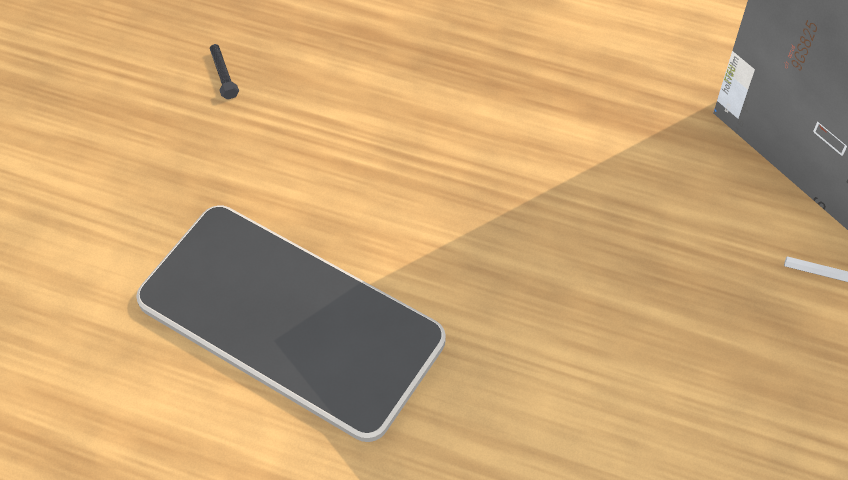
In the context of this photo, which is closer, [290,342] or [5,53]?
[290,342]

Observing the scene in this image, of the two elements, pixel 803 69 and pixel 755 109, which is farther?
pixel 755 109

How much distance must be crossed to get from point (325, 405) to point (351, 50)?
0.234 metres

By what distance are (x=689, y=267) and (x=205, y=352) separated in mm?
257

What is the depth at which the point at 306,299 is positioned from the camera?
2.062ft

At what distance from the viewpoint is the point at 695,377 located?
2.006 feet

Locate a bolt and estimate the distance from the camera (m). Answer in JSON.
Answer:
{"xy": [223, 74], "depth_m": 0.709}

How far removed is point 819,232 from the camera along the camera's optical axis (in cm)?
65.6

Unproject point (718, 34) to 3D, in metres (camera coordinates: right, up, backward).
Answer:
(0.177, 0.123, -0.730)

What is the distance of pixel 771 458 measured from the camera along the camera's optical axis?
58.8 cm

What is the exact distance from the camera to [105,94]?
71.2 cm

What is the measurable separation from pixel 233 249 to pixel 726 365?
0.861 feet

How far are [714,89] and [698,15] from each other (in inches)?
2.26

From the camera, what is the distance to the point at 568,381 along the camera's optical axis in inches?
24.06

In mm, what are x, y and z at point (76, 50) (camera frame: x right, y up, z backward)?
(-209, 114, -730)

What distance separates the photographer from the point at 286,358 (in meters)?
0.611

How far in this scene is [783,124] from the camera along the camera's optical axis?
2.134 feet

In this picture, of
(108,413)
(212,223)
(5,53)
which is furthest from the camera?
(5,53)
